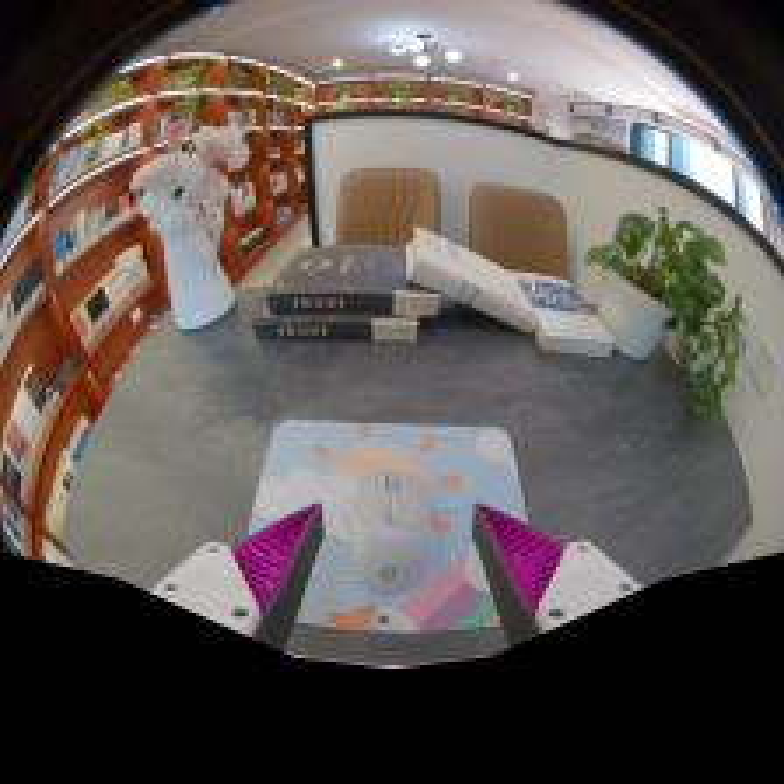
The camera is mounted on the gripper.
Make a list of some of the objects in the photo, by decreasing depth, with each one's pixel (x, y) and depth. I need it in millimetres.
- brown chair: [372, 204]; 1058 mm
- brown chair: [512, 229]; 877 mm
- white flower vase: [201, 288]; 417 mm
- thick black book: [358, 278]; 411 mm
- thick black book: [267, 327]; 404 mm
- white book: [439, 264]; 373 mm
- white flower vase: [635, 320]; 363 mm
- pink flower: [204, 201]; 289 mm
- colorful mouse pad: [306, 463]; 286 mm
- white computer mouse: [390, 509]; 224 mm

